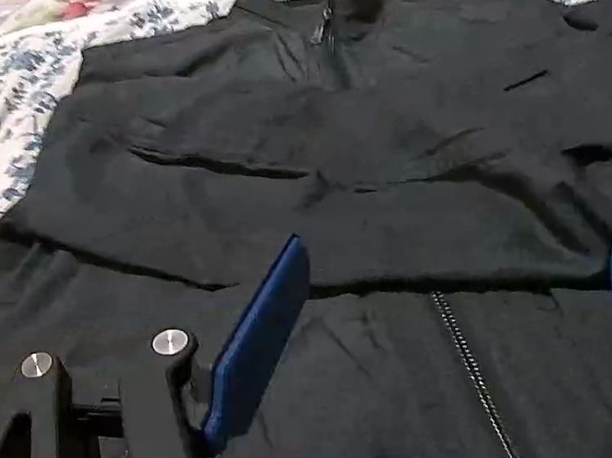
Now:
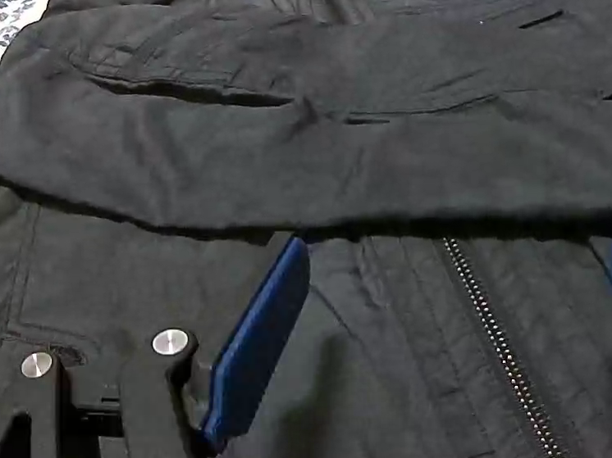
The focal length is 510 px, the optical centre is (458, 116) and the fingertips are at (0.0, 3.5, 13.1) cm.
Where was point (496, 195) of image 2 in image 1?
[480, 254]
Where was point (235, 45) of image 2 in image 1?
[255, 119]
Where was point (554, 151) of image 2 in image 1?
[533, 210]
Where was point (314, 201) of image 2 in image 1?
[330, 262]
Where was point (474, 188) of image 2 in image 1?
[463, 248]
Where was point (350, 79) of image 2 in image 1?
[357, 149]
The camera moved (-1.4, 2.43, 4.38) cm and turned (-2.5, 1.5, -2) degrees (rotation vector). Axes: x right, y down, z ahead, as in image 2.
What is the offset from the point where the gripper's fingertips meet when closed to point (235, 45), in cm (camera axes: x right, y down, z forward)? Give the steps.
Match in image 1: (255, 119)
Lens distortion: too large to triangulate
Depth ≈ 27.1 cm
Right of the camera ≈ -12.9 cm
Down from the camera ≈ -4.1 cm
Offset = (right, down, depth) - fingertips = (-12.9, -4.1, 27.1) - (0.0, 3.5, 13.1) = (-12.9, -7.6, 14.0) cm
Between the fingers? no
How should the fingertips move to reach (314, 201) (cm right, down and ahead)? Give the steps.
Match in image 1: (330, 262)
Lens distortion: too large to triangulate
Depth ≈ 18.8 cm
Right of the camera ≈ -5.5 cm
Down from the camera ≈ 3.2 cm
Offset = (right, down, depth) - fingertips = (-5.5, 3.2, 18.8) - (0.0, 3.5, 13.1) = (-5.5, -0.3, 5.7) cm
Between the fingers? no
